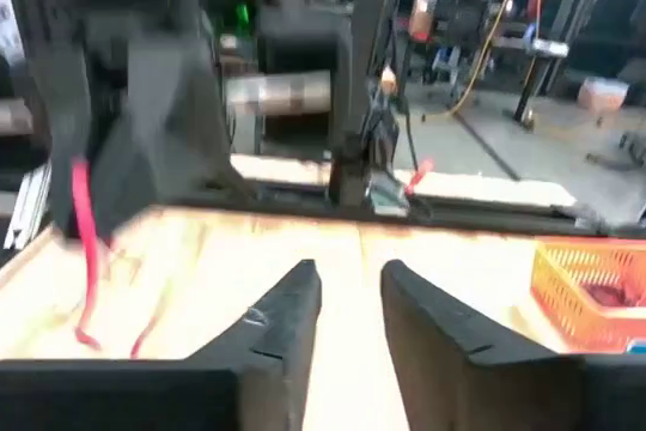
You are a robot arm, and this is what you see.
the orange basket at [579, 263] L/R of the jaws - right
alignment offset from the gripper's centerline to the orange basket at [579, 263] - 28.8 centimetres right, 15.5 centimetres down
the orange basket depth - 44.2 centimetres
